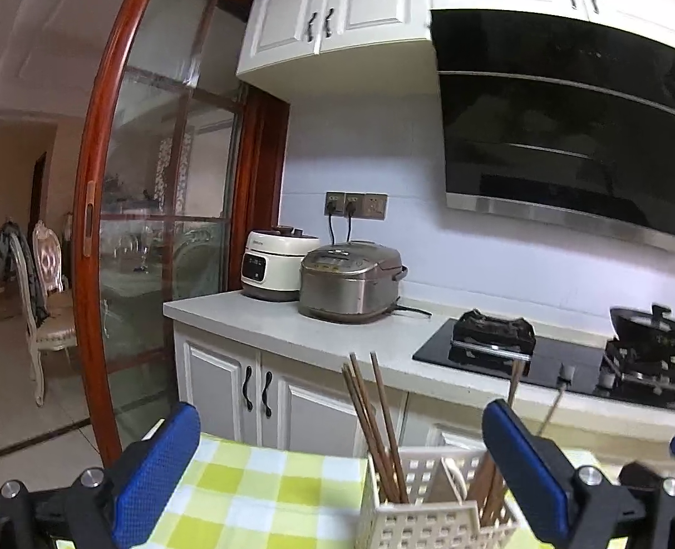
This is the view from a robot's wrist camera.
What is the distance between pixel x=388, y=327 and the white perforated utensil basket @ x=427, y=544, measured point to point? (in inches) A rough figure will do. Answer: 29
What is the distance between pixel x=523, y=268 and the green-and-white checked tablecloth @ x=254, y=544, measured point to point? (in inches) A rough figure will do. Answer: 43
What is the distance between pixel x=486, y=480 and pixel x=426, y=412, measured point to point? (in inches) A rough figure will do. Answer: 15
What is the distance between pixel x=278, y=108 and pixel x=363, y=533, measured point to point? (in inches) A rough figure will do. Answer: 61
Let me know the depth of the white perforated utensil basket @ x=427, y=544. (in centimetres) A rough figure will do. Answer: 22
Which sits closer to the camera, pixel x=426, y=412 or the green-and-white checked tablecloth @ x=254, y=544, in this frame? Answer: green-and-white checked tablecloth @ x=254, y=544
